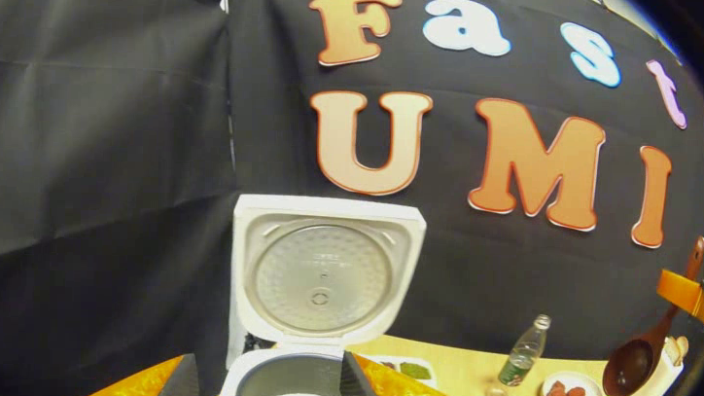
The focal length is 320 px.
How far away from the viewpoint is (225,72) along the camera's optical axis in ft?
3.11

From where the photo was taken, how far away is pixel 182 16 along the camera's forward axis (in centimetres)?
73.7

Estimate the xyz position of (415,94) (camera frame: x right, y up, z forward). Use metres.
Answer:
(0.182, 0.308, 0.777)

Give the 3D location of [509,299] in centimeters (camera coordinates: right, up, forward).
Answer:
(44.0, -27.7, 71.8)

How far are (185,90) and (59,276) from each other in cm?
66.4

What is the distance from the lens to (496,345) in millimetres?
727

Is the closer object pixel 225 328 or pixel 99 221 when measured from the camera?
pixel 99 221

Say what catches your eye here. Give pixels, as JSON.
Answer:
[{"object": "white chopstick holder", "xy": [658, 378]}, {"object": "small plastic bottle", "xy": [521, 354]}]

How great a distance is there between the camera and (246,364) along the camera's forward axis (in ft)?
1.21

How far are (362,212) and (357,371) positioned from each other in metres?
0.26

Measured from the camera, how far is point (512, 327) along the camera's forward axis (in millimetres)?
712

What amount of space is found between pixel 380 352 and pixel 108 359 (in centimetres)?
68.8

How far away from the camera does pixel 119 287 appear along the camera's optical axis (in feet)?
1.80

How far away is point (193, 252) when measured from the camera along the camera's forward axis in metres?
0.82

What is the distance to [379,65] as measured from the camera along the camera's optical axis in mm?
810

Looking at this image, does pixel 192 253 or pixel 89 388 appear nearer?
pixel 89 388

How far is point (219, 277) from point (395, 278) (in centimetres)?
78.4

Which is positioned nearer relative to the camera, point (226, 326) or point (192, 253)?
point (192, 253)
